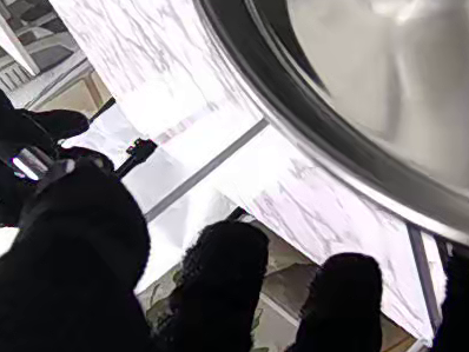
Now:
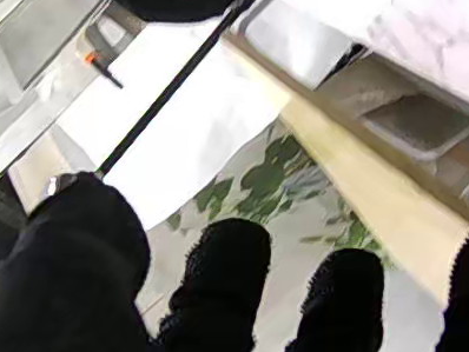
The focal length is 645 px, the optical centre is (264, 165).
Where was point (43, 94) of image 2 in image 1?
out of view
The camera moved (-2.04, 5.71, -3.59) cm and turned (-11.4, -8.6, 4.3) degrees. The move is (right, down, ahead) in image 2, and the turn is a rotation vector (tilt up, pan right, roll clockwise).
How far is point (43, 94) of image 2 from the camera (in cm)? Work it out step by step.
Match in image 1: out of view, so can't triangulate
Estimated depth ~ 159.5 cm
